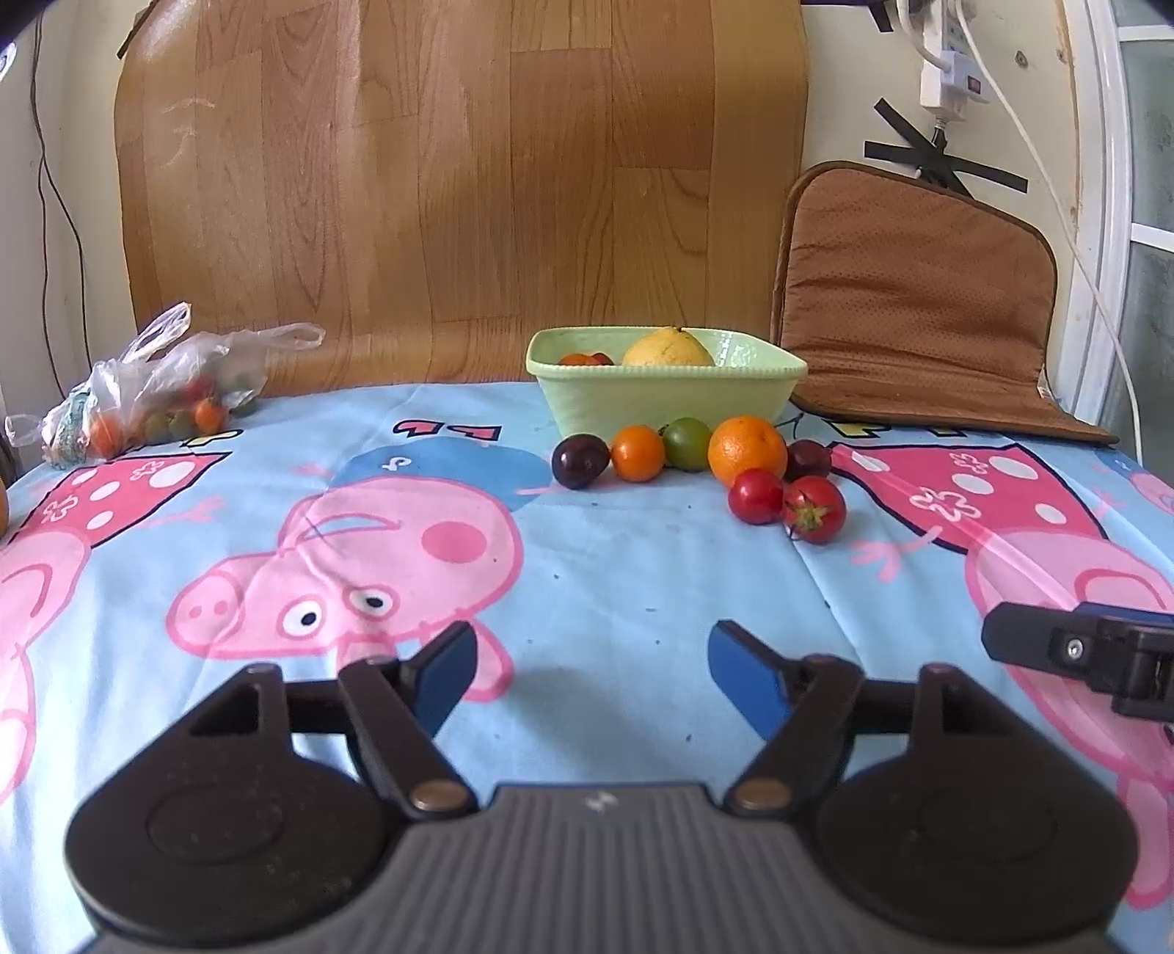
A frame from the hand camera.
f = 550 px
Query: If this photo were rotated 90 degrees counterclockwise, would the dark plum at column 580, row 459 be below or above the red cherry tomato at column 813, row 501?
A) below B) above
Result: A
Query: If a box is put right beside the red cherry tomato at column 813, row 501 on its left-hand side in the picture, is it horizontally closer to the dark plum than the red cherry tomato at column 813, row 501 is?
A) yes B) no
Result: A
